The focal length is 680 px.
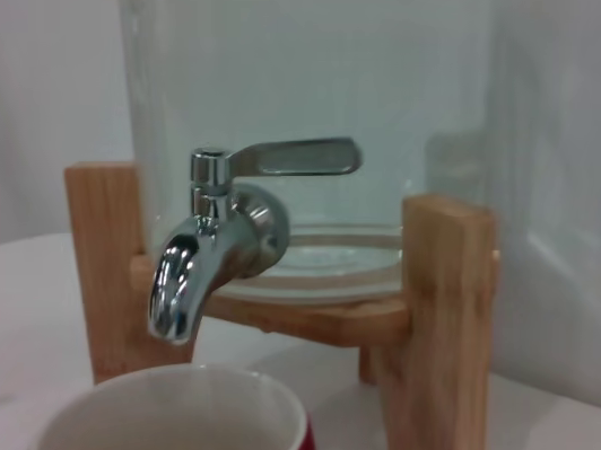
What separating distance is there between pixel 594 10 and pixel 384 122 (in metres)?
0.164

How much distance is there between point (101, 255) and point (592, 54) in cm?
25.5

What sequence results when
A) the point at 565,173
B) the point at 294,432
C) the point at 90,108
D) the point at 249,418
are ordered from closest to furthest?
1. the point at 294,432
2. the point at 249,418
3. the point at 565,173
4. the point at 90,108

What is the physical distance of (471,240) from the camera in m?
0.216

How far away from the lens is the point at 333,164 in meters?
0.195

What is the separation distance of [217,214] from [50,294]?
393 mm

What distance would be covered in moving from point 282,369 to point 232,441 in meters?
0.191

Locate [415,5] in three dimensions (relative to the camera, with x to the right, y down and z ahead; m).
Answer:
(0.038, -0.073, 0.228)

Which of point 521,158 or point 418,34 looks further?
point 521,158

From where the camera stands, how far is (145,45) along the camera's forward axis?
9.91 inches

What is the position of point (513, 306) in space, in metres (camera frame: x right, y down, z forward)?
(0.126, 0.048, 0.400)

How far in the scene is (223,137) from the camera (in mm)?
236

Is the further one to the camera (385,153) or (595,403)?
(595,403)

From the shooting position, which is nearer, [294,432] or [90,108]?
[294,432]

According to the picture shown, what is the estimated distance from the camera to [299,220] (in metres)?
0.244

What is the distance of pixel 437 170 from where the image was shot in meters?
0.245

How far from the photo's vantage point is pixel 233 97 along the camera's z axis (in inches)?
9.14

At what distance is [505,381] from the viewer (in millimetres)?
404

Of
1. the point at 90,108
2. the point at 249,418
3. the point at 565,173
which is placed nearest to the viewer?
the point at 249,418

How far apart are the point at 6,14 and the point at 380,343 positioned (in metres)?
0.626

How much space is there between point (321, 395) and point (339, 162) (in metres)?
0.231

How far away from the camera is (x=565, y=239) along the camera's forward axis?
36.9 centimetres

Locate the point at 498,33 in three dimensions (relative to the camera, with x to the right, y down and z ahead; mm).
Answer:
(106, -103, 366)
